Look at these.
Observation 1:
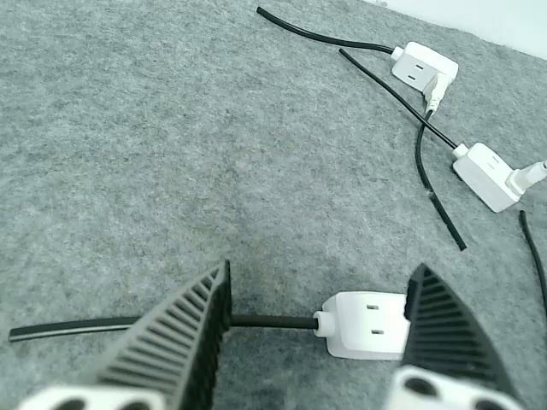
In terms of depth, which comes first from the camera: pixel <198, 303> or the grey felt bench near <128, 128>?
Pixel <198, 303> is nearer.
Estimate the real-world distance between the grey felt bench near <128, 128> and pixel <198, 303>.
It comes to 156 millimetres.
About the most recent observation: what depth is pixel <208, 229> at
I'd say 204 millimetres.
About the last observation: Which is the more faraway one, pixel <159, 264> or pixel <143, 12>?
Pixel <143, 12> is more distant.
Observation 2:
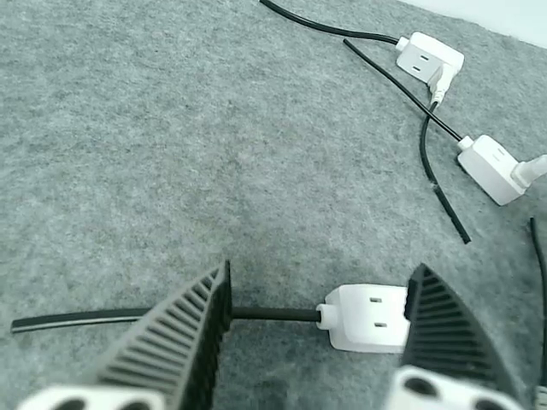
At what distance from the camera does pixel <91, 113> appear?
It's 214 millimetres away.
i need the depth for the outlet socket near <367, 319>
Around 180 millimetres.
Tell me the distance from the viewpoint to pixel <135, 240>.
It's about 184 millimetres away.
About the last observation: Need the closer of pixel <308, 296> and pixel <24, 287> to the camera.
Pixel <24, 287> sits closer.
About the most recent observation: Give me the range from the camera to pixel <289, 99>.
It's roughly 275 millimetres from the lens.
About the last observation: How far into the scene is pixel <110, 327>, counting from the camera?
Looks like 161 millimetres.
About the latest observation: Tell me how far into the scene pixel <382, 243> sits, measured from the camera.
231 millimetres or so.
